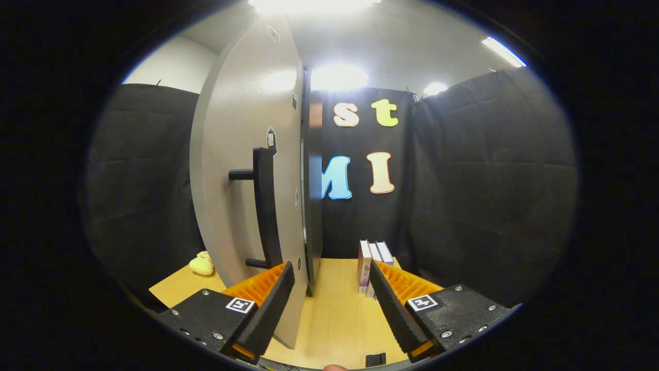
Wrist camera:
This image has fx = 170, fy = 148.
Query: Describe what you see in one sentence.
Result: A wide-angle view shows a two-fingered gripper near a tall pale door-like panel with a black handle, on a light wooden surface with a few upright book-like items, in a space lined with black sheeting.
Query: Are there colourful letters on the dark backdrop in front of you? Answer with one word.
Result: Yes
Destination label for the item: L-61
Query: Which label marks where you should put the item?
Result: The item should go to L-61.
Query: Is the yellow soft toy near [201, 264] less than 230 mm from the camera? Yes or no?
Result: No.
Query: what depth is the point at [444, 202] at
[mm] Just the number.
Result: 828
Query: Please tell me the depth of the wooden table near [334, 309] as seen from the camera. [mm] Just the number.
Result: 477
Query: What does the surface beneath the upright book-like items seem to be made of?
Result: It seems to be made of light-coloured wood.
